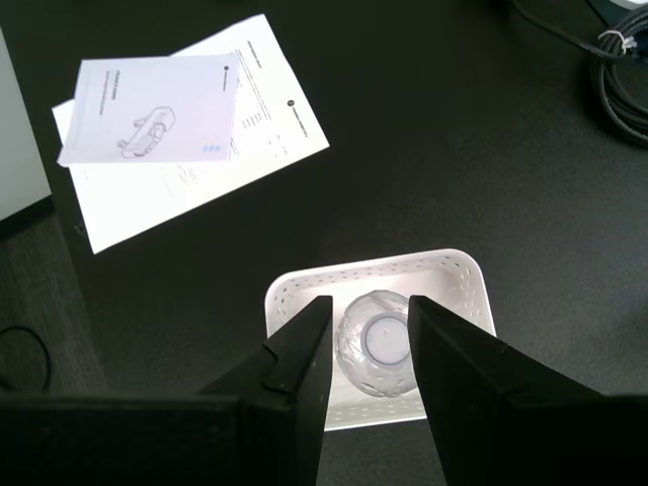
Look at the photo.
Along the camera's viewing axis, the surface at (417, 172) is 43.0 cm out.
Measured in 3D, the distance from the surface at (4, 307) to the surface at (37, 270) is 17.0 cm.
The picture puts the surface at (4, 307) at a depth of 142.6 cm.
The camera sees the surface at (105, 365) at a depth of 40.6 cm.
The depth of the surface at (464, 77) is 45.4 cm.
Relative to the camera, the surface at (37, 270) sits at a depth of 144.7 cm.
